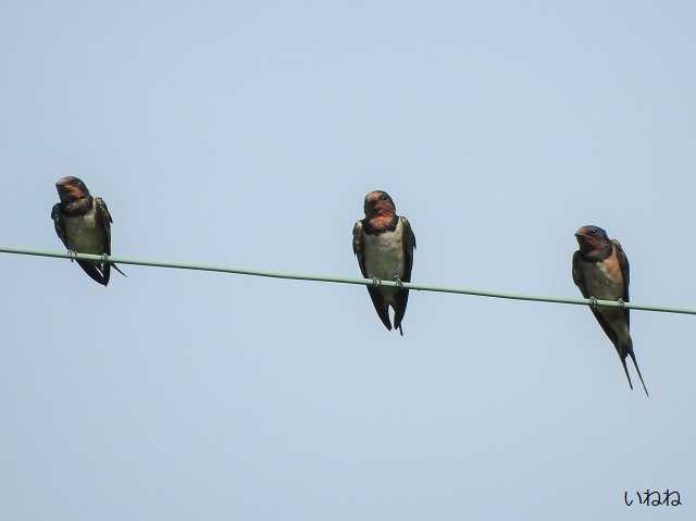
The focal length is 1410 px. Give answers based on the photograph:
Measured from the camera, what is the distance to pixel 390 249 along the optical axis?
451 inches

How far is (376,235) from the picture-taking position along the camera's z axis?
37.6 feet

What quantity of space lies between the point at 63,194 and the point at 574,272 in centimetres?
442

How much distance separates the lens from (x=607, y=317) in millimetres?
11453

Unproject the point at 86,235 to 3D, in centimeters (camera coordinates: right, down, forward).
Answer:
(-227, -22, 1227)

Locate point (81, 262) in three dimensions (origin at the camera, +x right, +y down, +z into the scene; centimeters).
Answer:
(-238, 2, 1263)

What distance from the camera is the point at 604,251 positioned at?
11.2 metres

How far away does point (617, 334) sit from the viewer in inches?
451

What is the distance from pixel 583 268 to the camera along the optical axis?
11328 millimetres

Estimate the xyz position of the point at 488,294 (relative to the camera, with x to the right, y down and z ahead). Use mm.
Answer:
(761, 182, 7641)

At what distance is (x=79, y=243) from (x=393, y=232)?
2.80 meters

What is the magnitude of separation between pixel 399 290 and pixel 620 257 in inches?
73.0

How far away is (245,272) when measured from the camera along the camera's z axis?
299 inches

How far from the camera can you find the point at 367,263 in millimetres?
11602

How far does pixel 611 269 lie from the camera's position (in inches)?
440
